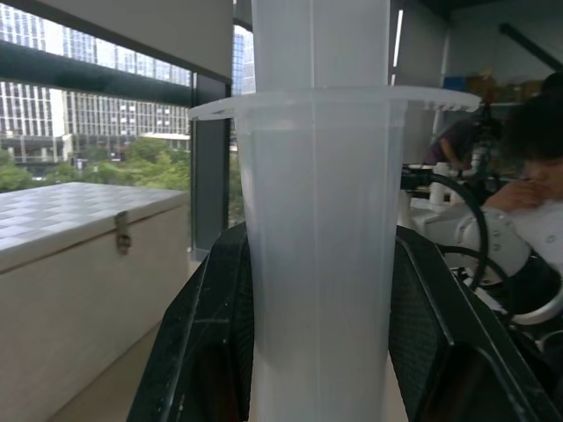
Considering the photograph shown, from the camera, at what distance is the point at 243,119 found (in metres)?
0.070

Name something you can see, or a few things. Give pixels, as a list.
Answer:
- person (536, 149)

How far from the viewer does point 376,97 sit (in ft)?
0.207

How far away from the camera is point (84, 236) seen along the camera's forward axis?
297 mm

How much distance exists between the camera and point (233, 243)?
3.12 inches

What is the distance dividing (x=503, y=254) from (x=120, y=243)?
0.352m

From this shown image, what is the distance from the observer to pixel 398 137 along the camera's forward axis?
68 millimetres

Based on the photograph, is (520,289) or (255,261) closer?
(255,261)

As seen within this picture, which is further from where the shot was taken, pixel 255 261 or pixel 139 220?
pixel 139 220

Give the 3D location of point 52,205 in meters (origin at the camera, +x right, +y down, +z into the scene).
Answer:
(-0.228, -0.007, 0.341)

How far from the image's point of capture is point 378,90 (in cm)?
6.2

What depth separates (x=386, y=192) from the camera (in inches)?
2.77

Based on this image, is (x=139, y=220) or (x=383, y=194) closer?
(x=383, y=194)

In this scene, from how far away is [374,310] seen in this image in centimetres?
7.7

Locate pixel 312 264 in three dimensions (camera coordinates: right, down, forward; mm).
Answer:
(7, 11, 73)

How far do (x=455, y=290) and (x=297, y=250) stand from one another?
0.031 metres

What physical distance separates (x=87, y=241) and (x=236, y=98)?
28.8 cm

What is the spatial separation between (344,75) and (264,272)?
4.5 cm
